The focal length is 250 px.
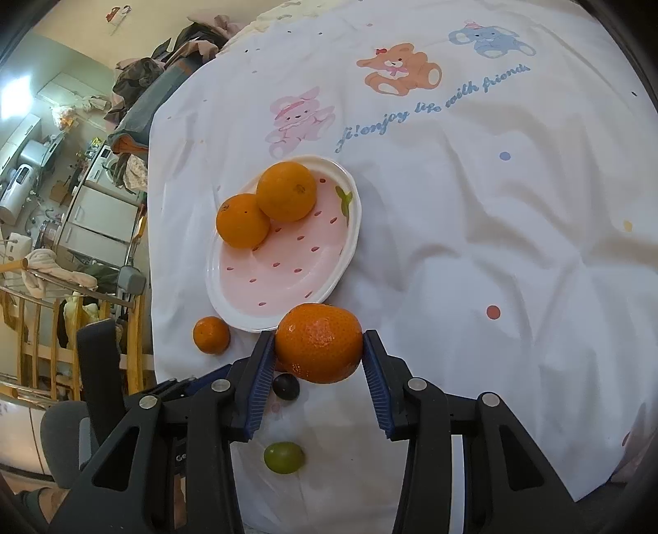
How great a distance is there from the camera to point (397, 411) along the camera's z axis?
6.7 cm

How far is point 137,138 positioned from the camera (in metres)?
0.409

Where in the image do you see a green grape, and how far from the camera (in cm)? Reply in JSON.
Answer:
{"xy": [284, 457], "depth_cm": 16.2}

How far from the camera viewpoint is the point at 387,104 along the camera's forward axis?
23.5cm

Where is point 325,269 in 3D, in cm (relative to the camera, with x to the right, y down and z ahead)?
(0.6, -0.4, 22.8)

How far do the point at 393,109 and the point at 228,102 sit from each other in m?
0.398

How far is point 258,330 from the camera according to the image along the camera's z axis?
0.215 m

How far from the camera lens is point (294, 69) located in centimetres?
36.5

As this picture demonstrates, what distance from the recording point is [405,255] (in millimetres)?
190

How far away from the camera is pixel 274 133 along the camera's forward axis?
0.332 m

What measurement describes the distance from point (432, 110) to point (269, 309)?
265 millimetres

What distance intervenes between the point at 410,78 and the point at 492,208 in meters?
0.204

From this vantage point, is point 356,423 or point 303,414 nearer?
point 356,423

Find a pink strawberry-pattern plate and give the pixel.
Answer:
(284, 304)

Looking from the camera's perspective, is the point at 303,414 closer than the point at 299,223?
Yes

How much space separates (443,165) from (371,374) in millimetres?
186

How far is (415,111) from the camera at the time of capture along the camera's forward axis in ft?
0.703

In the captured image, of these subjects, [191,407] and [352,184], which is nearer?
[191,407]

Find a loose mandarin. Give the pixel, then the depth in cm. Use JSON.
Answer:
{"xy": [211, 335], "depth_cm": 24.9}

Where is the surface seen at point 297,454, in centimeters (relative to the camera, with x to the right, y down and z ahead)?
(-1.7, 14.6, 16.7)
